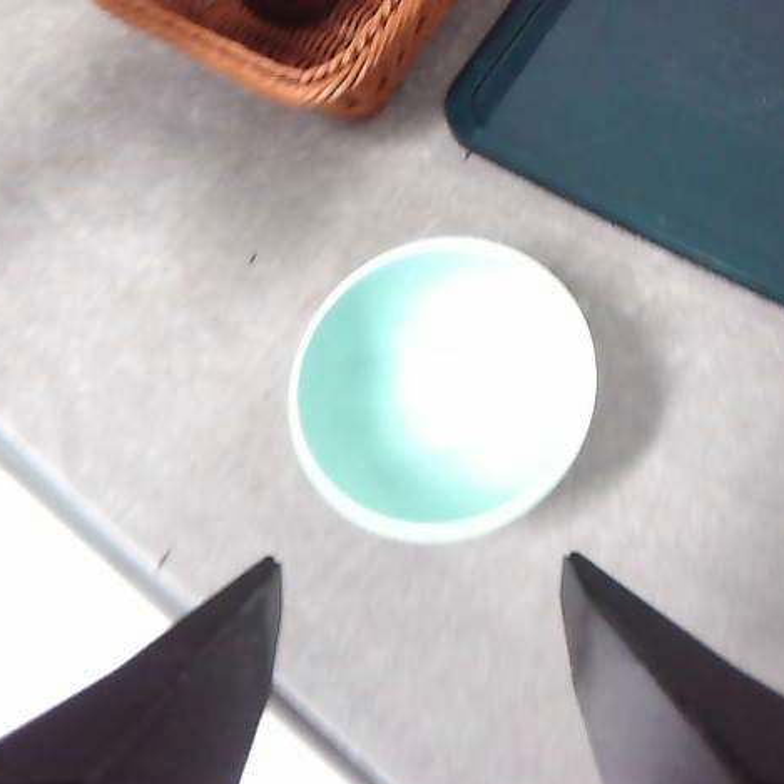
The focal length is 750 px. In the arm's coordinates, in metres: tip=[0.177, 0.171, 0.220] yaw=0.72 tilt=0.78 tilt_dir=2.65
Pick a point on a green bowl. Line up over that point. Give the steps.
Green bowl: pixel (443, 383)
Where the gripper would land: (577, 639)
Offset right in the picture ~ -0.053 m
Offset up in the picture ~ 0.111 m
Picture right, in the arm's axes = (cos(yaw), sin(yaw)) = (cos(0.72), sin(0.72)) = (0.752, 0.659)
Picture up, in the arm's axes = (-sin(yaw), cos(yaw)) = (-0.659, 0.752)
Move = offset right * picture right + offset up * picture up = -0.053 * (0.752, 0.659) + 0.111 * (-0.659, 0.752) = (-0.113, 0.049) m
Goal = tip + move = (0.177, 0.171) + (-0.113, 0.049) = (0.064, 0.220) m
Length of the move = sqrt((-0.113)**2 + 0.049**2) = 0.123 m
Lined up already (within 0.02 m)? 0.123 >= 0.02, so no
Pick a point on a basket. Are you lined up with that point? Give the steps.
Basket: pixel (343, 66)
Where the gripper would land: (577, 639)
Offset right in the picture ~ -0.078 m
Offset up in the picture ~ 0.237 m
Picture right, in the arm's axes = (cos(yaw), sin(yaw)) = (cos(0.72), sin(0.72)) = (0.752, 0.659)
Picture up, in the arm's axes = (-sin(yaw), cos(yaw)) = (-0.659, 0.752)
Move = offset right * picture right + offset up * picture up = -0.078 * (0.752, 0.659) + 0.237 * (-0.659, 0.752) = (-0.215, 0.127) m
Goal = tip + move = (0.177, 0.171) + (-0.215, 0.127) = (-0.038, 0.298) m
Length of the move = sqrt((-0.215)**2 + 0.127**2) = 0.250 m
Lined up (within 0.02 m)? 0.250 >= 0.02, so no
